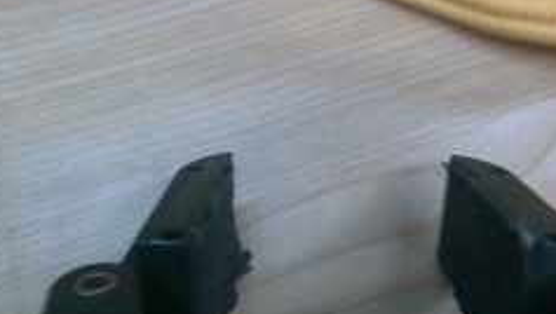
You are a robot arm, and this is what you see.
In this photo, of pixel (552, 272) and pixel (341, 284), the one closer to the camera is pixel (552, 272).
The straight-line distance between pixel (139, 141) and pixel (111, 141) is 0.6cm.
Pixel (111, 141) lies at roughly 11.5cm from the camera.
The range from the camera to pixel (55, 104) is 11.9cm.
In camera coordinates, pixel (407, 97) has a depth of 12.0cm.
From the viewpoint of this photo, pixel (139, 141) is 11.5cm away.
